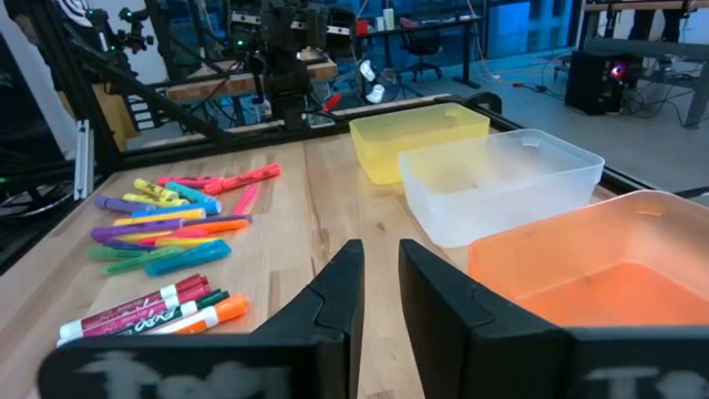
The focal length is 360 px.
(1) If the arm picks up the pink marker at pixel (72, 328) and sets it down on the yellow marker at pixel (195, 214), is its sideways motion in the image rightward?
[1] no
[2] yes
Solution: 2
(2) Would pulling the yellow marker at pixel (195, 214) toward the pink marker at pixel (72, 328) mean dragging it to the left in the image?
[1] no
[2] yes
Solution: 2
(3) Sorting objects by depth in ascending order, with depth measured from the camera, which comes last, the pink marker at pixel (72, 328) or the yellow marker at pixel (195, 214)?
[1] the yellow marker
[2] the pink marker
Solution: 1
